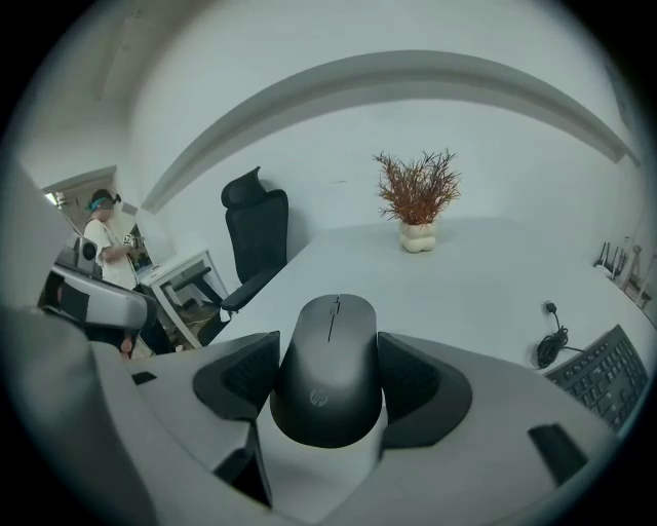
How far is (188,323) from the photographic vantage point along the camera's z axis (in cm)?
143.5

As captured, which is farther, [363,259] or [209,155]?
[209,155]

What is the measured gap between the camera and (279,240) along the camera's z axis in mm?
749

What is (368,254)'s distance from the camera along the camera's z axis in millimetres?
454

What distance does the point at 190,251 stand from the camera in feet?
4.19

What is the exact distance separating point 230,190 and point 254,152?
0.26 meters

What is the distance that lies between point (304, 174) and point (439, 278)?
747mm

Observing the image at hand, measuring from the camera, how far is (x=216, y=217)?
40.07 inches

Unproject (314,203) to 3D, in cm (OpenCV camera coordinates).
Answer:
(-6.3, -29.6, 78.6)

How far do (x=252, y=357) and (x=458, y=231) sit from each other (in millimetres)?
682

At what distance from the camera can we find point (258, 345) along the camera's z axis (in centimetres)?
7.0

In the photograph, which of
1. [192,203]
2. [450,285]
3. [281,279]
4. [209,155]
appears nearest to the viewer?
[450,285]

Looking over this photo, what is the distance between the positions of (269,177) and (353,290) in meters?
0.80

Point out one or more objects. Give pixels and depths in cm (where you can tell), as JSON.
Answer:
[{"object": "dark grey mouse", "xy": [332, 339], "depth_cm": 8.9}, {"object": "keyboard", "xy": [607, 377]}, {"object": "black cable", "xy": [550, 345]}, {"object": "white pot", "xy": [418, 239], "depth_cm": 38.1}]

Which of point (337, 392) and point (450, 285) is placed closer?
point (337, 392)

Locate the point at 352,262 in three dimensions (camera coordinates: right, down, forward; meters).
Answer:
(0.072, 0.006, 0.426)

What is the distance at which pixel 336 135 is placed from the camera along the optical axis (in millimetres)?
608

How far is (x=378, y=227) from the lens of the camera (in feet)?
2.21
